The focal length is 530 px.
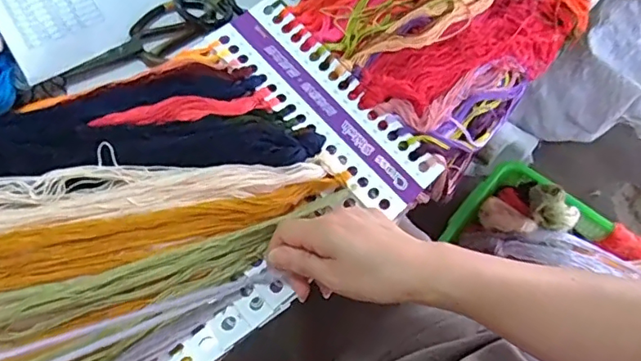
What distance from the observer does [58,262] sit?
0.414 meters

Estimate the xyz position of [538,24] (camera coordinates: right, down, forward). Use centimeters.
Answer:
(24.1, -17.3, 57.9)

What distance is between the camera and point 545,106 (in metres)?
1.082

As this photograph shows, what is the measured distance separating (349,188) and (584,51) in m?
0.753

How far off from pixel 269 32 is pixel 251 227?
0.196 m

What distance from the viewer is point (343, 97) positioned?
0.499 metres

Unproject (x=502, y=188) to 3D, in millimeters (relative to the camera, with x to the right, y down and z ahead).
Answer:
(376, 15, 1110)

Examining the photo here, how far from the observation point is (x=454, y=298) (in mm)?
380

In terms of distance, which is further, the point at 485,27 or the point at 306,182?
the point at 485,27

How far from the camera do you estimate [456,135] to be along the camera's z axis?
1.707ft

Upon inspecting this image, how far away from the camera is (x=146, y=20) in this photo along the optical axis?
0.583 meters

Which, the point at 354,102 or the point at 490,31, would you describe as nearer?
the point at 354,102

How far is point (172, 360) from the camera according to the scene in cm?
41.8

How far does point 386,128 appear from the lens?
49.8 cm

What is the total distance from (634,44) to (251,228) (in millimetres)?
930

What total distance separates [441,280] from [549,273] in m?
0.085

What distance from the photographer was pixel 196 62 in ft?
1.608

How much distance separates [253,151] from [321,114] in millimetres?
81

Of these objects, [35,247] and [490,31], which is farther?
[490,31]

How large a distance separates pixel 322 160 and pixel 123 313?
20.2 centimetres

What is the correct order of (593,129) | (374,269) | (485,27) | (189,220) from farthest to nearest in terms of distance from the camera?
(593,129) > (485,27) > (189,220) > (374,269)

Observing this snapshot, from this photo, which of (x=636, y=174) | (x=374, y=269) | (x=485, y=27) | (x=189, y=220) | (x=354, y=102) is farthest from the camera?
(x=636, y=174)

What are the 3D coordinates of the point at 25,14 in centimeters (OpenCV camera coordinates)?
(-29.1, -16.4, 50.8)
